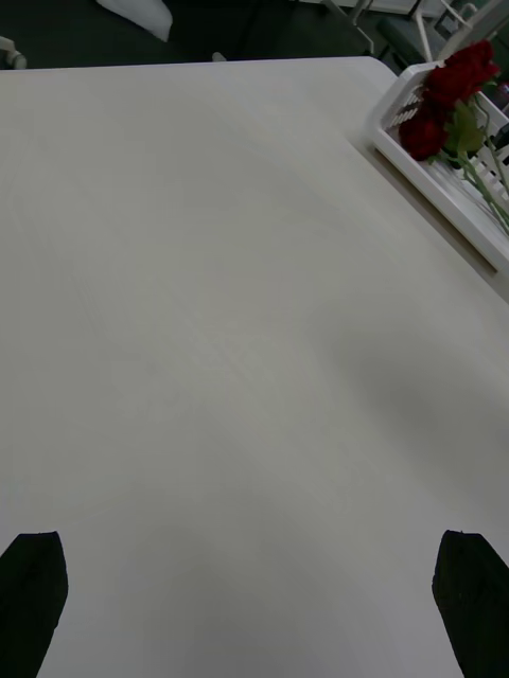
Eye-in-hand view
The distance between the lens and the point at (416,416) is 427mm.
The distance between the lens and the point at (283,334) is 399mm.
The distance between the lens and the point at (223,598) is 264mm.
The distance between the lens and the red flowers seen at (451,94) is 663mm.
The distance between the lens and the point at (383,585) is 319mm.
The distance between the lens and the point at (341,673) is 274mm.
